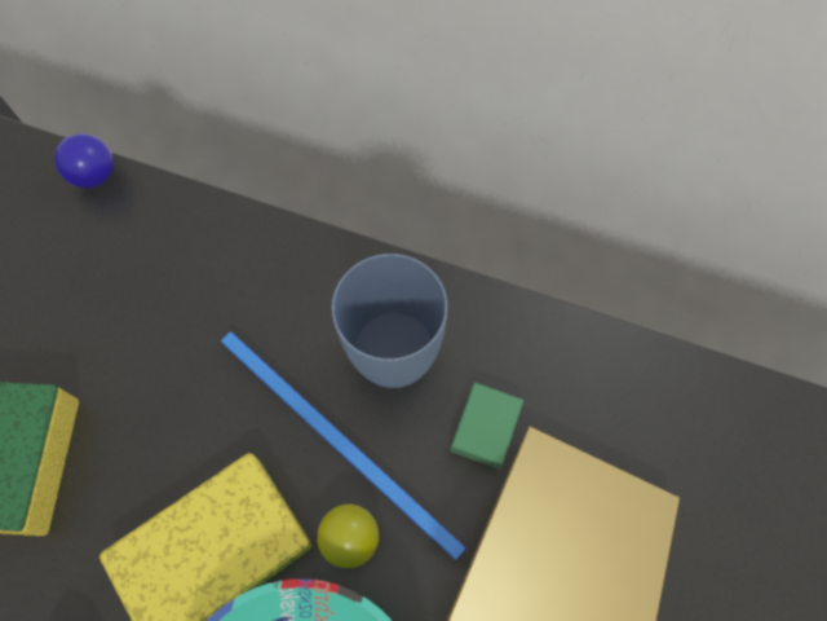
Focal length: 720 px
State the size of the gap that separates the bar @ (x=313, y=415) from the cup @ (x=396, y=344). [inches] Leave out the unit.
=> 1.6
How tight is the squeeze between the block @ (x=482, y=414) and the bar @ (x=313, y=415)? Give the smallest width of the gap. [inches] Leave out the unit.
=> 1.7
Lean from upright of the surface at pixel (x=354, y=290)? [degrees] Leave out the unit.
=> 2
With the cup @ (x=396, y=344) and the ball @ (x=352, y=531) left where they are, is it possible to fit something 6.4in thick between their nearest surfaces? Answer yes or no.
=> No.
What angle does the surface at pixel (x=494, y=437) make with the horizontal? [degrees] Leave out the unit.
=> 0
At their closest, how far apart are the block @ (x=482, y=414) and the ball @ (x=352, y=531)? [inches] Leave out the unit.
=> 2.8
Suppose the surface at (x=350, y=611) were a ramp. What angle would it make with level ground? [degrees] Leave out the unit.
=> 62
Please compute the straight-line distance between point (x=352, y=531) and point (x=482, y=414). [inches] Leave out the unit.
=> 4.7
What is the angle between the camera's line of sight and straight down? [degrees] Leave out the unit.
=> 22
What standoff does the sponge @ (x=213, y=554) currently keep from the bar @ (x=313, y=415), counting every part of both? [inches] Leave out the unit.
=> 1.7
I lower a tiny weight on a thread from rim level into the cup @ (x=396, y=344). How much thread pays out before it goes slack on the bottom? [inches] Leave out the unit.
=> 3.3
